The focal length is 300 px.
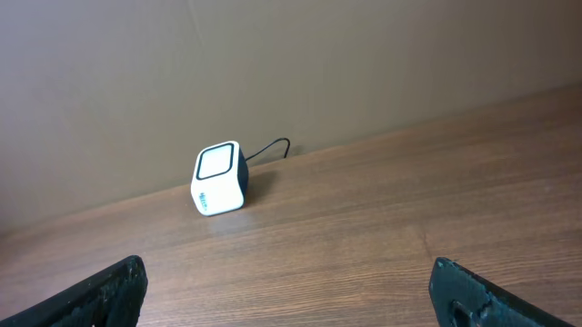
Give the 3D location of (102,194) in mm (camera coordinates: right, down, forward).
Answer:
(-481, 84, 758)

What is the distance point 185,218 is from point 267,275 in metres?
0.260

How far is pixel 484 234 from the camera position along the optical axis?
1.012 ft

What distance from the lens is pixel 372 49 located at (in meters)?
0.549

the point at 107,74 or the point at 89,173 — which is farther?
the point at 89,173

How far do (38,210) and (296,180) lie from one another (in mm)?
743

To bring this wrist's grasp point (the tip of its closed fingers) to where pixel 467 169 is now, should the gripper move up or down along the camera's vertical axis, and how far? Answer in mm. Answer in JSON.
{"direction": "up", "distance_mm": 25}

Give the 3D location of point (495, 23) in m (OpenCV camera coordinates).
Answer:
(0.362, -0.244, 0.510)

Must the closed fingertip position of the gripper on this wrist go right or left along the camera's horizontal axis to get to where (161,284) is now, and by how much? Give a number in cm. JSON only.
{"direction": "left", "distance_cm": 17.5}

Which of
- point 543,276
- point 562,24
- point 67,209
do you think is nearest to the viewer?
point 543,276

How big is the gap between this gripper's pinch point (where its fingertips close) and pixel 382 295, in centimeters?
23.1

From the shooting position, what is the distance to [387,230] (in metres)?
0.360

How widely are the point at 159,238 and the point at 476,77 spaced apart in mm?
656

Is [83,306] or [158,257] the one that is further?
[158,257]

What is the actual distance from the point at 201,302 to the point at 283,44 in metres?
0.452

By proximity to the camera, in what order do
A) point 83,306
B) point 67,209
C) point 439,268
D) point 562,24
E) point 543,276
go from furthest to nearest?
1. point 67,209
2. point 562,24
3. point 543,276
4. point 439,268
5. point 83,306

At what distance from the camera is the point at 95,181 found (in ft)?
2.429

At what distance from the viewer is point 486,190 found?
366mm

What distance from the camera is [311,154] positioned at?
0.627 m

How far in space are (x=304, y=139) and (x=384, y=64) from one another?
219 mm

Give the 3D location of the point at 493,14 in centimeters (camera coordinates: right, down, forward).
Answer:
(35.4, -25.5, 50.3)

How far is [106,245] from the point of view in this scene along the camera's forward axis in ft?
1.830

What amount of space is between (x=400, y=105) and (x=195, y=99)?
16.70 inches

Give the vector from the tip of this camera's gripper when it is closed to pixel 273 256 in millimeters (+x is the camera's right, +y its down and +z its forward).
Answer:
(-19, 88, 290)

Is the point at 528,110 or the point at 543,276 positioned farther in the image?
the point at 528,110

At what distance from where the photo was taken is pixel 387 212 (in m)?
0.389

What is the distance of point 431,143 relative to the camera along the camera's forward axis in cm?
51.1
